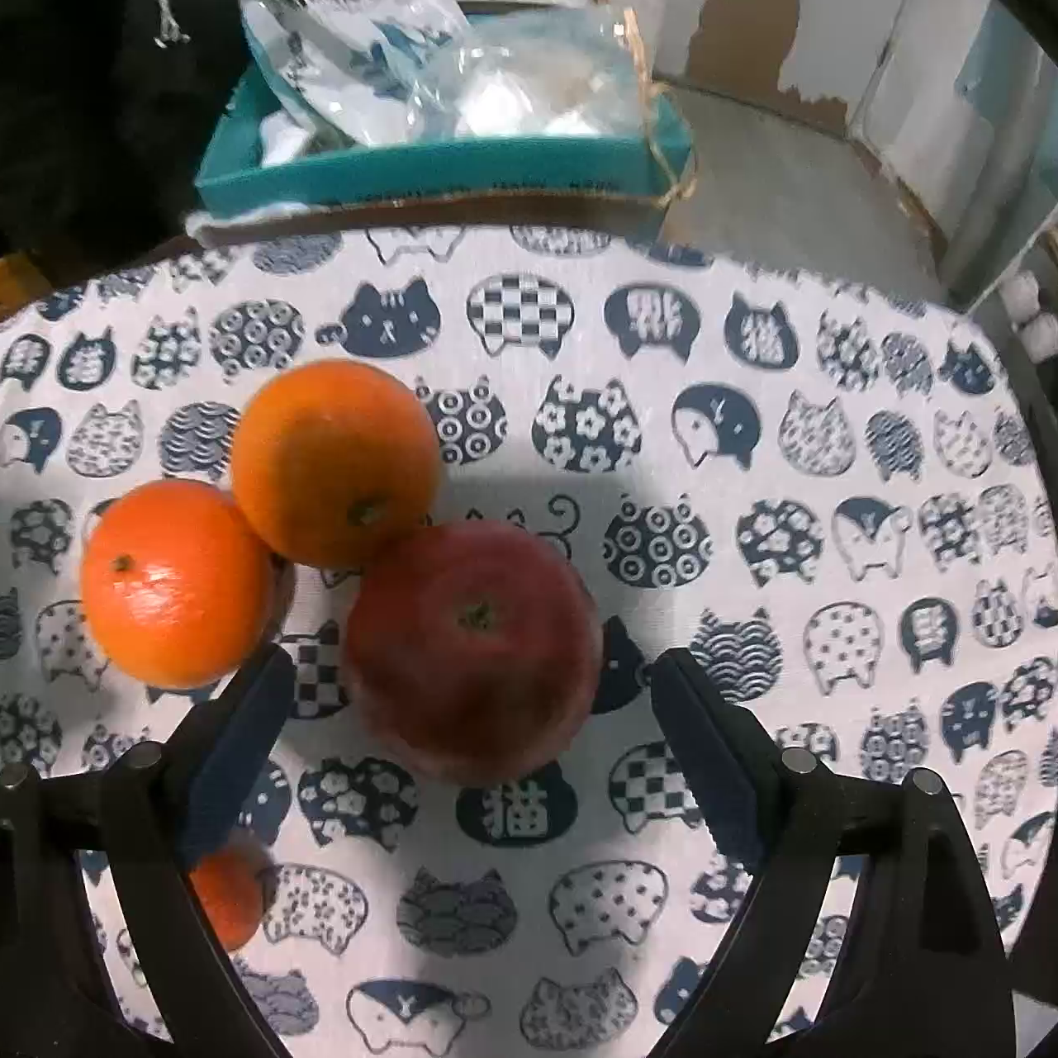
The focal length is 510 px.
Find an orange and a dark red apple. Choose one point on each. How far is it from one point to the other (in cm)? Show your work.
Orange: pixel (334, 452), depth ≈ 12.3 cm
Dark red apple: pixel (472, 664), depth ≈ 10.6 cm
Gap across the image ≈ 5.9 cm
Depth gap = 12.3 - 10.6 = 1.7 cm
Distance = √(gap across the image² + depth gap²) = √(5.9² + 1.7²) = 6.1 cm
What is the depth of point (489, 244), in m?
0.185
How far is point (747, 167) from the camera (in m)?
0.812
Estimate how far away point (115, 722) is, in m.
0.149
